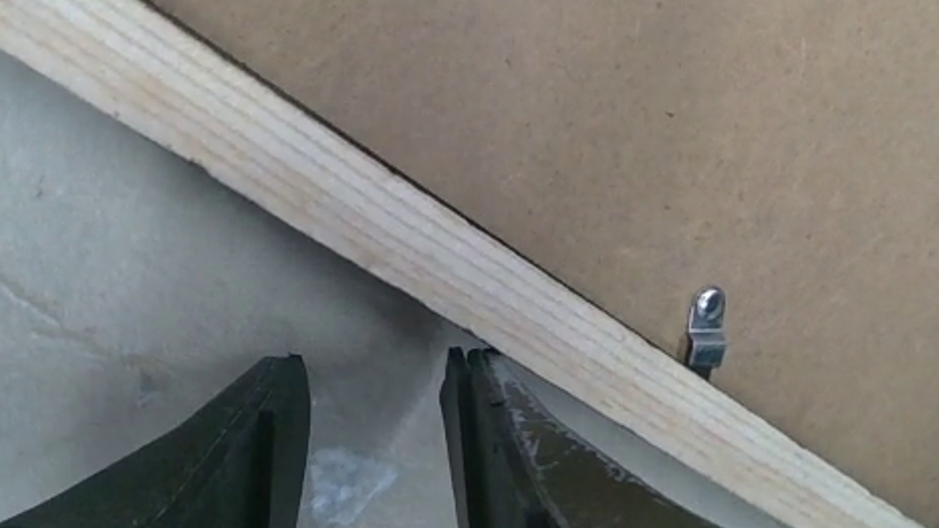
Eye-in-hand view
<question>The gripper needs to line up with the small metal clip; what side-to-side move does that take? In inches, please. Use a full sentence.</question>
<answer>Centering the tool tip on the small metal clip calls for a sideways translation of 2.5 in to the right.</answer>
<question>If you want to line up with the brown backing board seen at column 784, row 9, is it a left or a right move? Use a full sentence.</question>
<answer>Horizontally, the brown backing board seen at column 784, row 9 is offset from the gripper to the right.</answer>
<question>Forward distance along the approach axis, fingertips to the brown backing board seen at column 784, row 9? In inches, please. Use a full sentence.</question>
<answer>The gripper's remaining advance to be level with the brown backing board seen at column 784, row 9 is 2.3 in.</answer>
